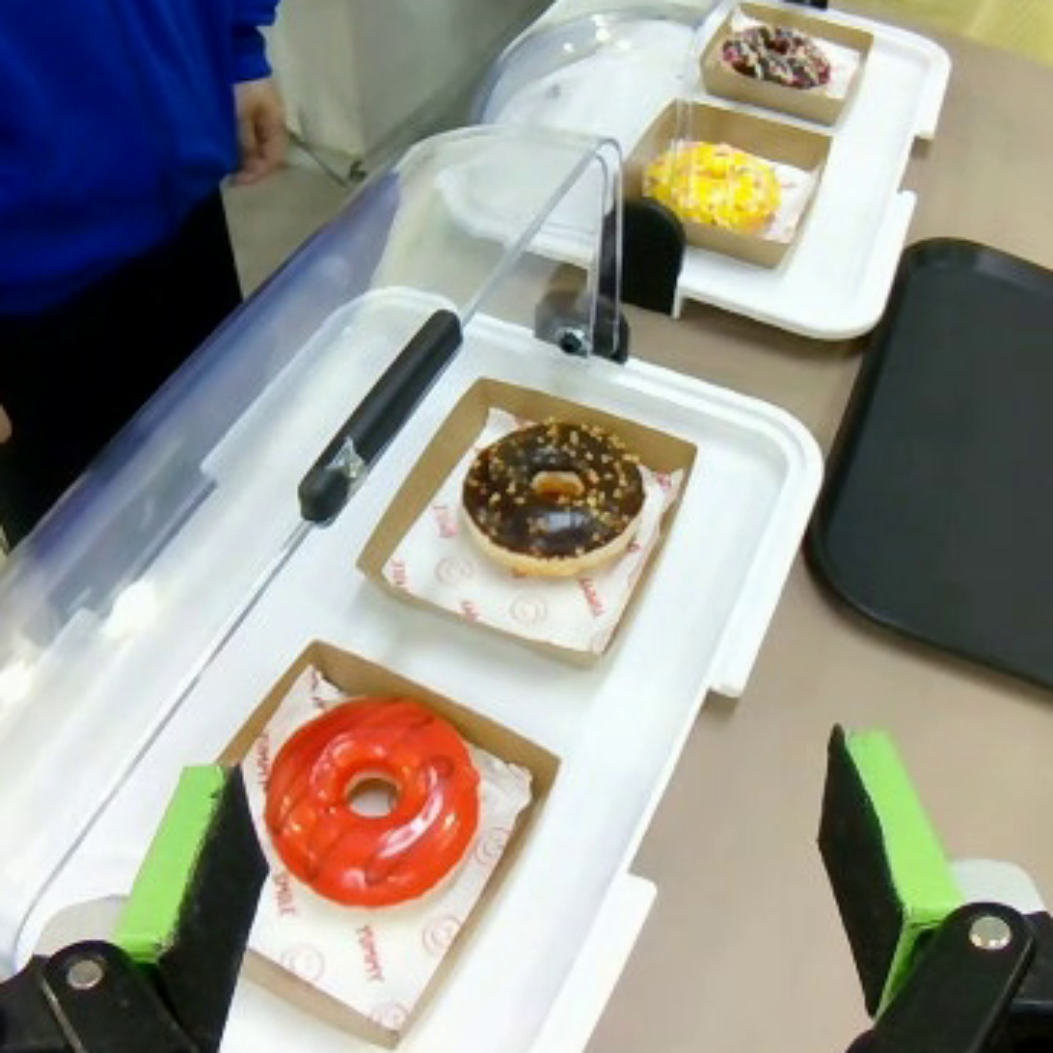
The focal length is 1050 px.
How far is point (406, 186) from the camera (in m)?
0.48
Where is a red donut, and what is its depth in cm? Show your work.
Pixel: (363, 860)
Edge pixels: (267, 802), (478, 802)
Size in pixels = 478 - 267 = 211 px
Physical size: about 8.8 cm
Distance = focal length * physical size / size in pixels = 1050 * 8.8 / 211 = 43.8 cm
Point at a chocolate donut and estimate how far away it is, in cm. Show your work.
Pixel: (556, 487)
Edge pixels: (464, 497), (643, 497)
Size in pixels = 643 - 464 = 179 px
Physical size: about 9.2 cm
Distance = focal length * physical size / size in pixels = 1050 * 9.2 / 179 = 54.0 cm
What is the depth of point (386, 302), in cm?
41.0
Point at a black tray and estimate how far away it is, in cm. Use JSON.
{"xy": [1025, 513], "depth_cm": 54.6}
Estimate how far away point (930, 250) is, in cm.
68.5
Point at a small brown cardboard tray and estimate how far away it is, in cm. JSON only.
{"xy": [357, 675], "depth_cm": 46.8}
